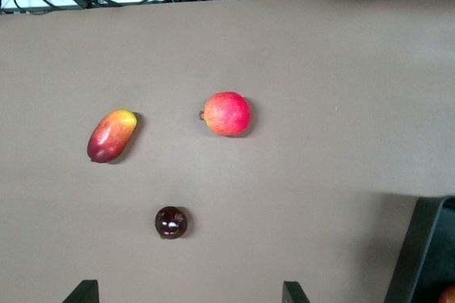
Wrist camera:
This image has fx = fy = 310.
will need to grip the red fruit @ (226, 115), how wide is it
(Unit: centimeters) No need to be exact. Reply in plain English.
The real width of the red fruit @ (226, 115) is roughly 7cm.

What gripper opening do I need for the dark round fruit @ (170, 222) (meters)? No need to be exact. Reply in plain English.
To fit around the dark round fruit @ (170, 222), the fingers should spread 0.06m.

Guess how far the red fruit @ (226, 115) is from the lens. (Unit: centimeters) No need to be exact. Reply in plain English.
The red fruit @ (226, 115) sits 50cm from the camera.

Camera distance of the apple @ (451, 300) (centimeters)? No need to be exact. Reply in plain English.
Seen from the camera, the apple @ (451, 300) lies at a depth of 44cm.

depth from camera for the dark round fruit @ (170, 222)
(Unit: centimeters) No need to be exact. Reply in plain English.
The dark round fruit @ (170, 222) appears at a camera distance of 56cm.

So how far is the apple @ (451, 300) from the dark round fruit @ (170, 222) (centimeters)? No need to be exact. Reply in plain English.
The apple @ (451, 300) and the dark round fruit @ (170, 222) are 44cm apart.

